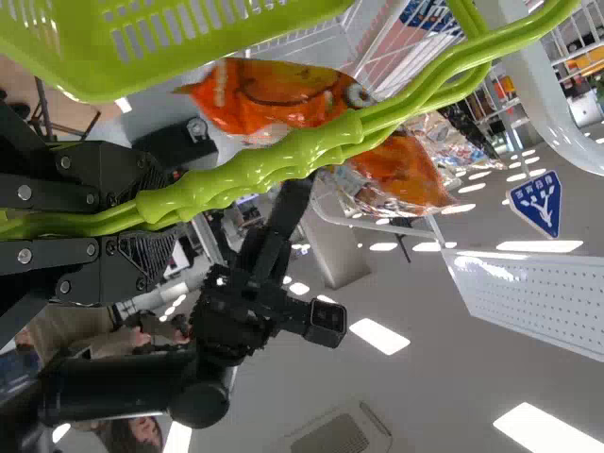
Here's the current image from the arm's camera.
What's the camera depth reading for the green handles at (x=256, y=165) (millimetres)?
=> 150
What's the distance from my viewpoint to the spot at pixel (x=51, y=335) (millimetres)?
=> 1511
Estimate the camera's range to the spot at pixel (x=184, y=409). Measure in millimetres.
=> 390
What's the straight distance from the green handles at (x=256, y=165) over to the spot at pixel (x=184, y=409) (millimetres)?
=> 343
